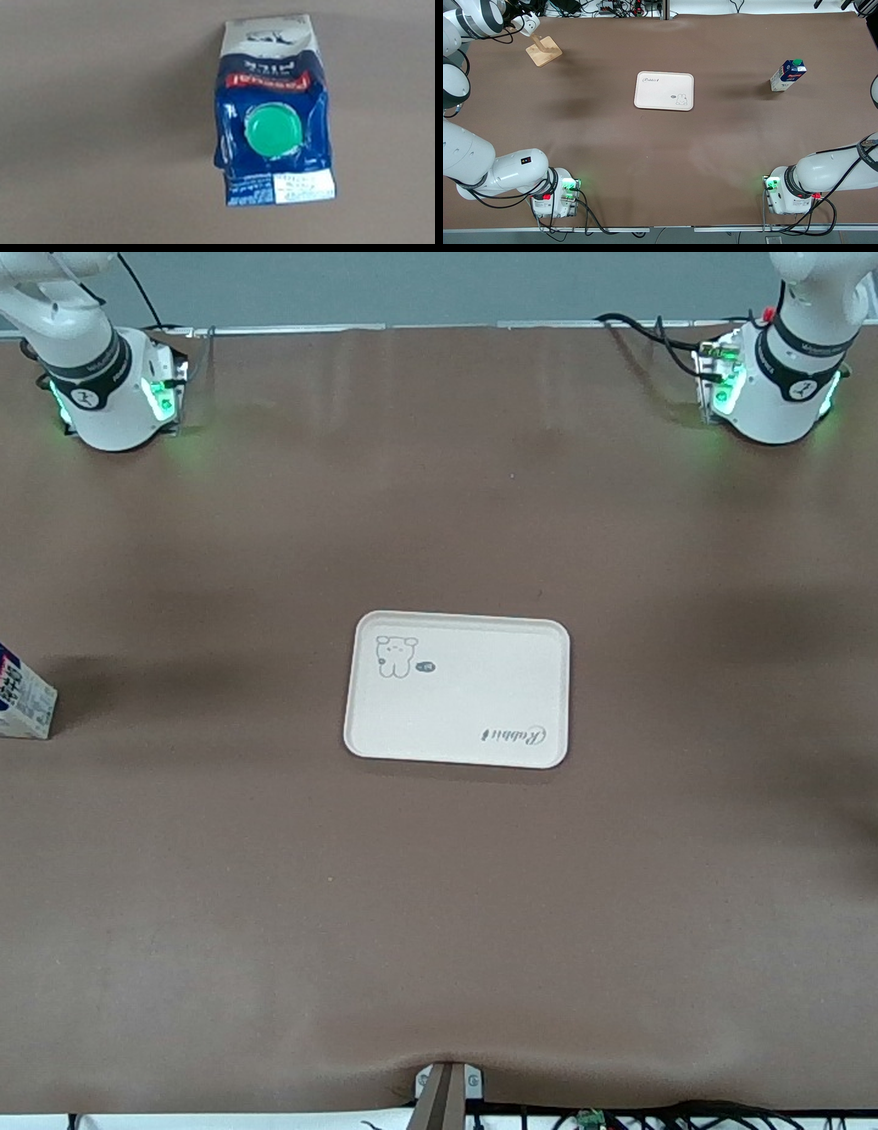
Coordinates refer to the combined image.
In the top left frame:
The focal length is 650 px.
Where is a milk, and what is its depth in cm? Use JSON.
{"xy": [273, 119], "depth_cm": 38.8}
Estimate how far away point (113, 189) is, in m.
0.611
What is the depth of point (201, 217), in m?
0.618
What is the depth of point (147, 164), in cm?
60.6
